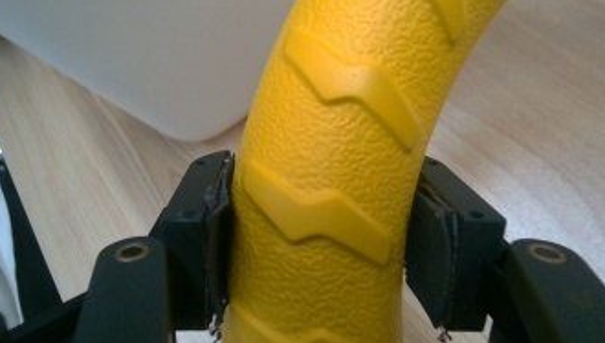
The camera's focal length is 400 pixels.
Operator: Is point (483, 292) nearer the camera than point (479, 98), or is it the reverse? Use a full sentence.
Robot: Of point (483, 292) and point (479, 98), the camera is closer to point (483, 292).
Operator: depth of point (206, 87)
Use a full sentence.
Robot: Looking through the camera, point (206, 87) is about 0.189 m away.
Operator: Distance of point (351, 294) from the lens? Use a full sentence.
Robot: The distance between the lens and point (351, 294) is 0.068 m.
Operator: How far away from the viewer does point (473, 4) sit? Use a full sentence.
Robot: Seen from the camera, point (473, 4) lies at a depth of 0.066 m.
